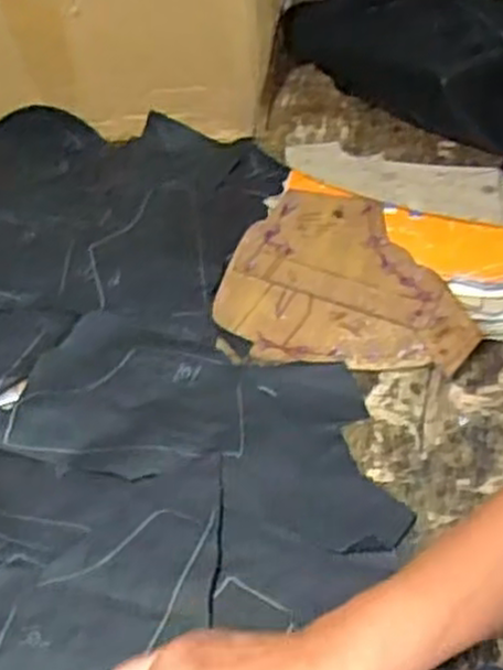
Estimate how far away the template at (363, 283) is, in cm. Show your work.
Edge pixels: (212, 304), (479, 331)
Physical size ≈ 18.8 cm
Size in pixels = √((479 - 212)² + (331 - 304)²) = 268 px
Focal length ≈ 820 px
Depth = focal length × physical size / size in pixels = 820 × 18.8 / 268 = 57.5 cm
